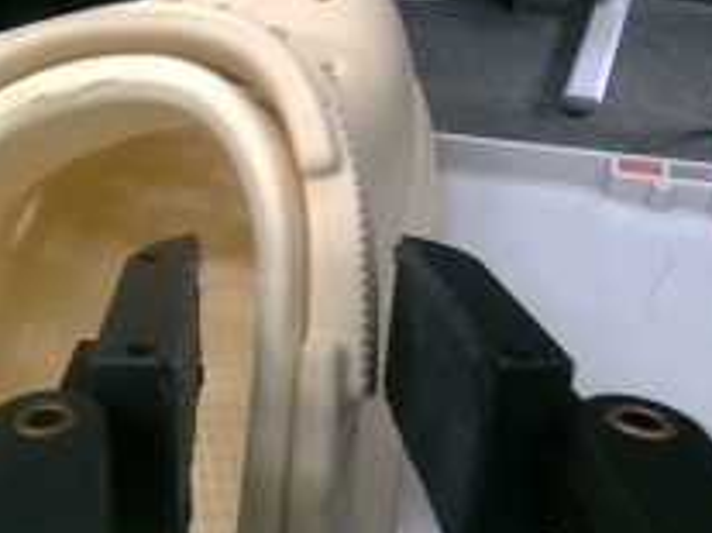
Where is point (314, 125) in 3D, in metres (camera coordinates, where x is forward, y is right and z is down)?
(0.093, -0.005, -0.017)

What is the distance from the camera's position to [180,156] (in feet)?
0.61

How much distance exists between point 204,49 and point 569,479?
68mm

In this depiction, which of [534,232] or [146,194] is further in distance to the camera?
[534,232]

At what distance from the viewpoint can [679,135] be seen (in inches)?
57.01

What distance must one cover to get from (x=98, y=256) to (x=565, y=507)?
138 millimetres

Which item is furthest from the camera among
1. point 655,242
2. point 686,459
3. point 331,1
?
point 655,242

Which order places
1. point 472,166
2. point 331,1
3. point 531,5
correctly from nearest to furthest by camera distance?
point 331,1
point 472,166
point 531,5

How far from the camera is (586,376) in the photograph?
0.584ft

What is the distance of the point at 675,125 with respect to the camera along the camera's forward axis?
1468mm

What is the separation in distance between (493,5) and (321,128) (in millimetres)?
1843

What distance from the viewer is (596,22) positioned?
1672 millimetres

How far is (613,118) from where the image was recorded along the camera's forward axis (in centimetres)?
150.0

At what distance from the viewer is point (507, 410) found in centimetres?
7.7

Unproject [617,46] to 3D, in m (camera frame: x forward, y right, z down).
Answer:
(1.630, 0.518, -0.447)

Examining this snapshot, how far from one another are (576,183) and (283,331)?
15.9 cm

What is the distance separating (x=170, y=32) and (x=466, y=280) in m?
0.05

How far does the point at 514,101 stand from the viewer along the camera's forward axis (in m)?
1.57

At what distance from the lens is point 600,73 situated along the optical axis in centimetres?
154.7

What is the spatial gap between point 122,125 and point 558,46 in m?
1.69

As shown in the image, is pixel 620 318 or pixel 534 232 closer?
pixel 620 318

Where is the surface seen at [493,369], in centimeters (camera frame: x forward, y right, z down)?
(7.6, 1.3, 1.0)

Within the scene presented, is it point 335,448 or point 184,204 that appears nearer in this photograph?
point 335,448
